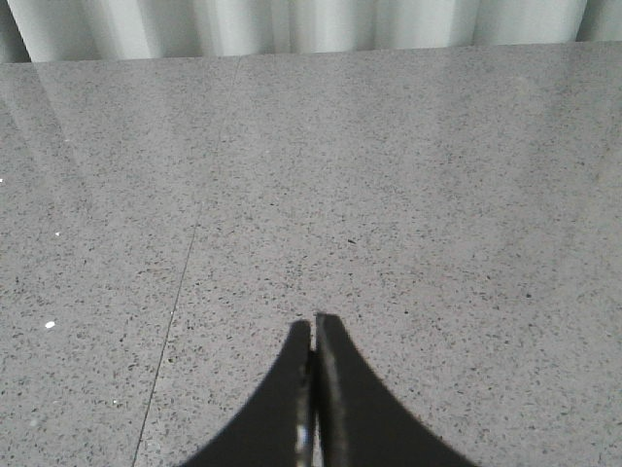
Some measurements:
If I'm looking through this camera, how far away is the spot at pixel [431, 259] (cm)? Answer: 35.1 cm
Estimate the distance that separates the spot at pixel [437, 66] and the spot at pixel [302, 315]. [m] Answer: 0.409 m
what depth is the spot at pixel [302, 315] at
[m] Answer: 0.316 m
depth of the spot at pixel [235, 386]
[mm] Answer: 280 mm
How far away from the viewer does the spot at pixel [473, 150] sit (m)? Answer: 0.455 m
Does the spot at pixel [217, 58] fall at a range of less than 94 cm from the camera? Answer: yes
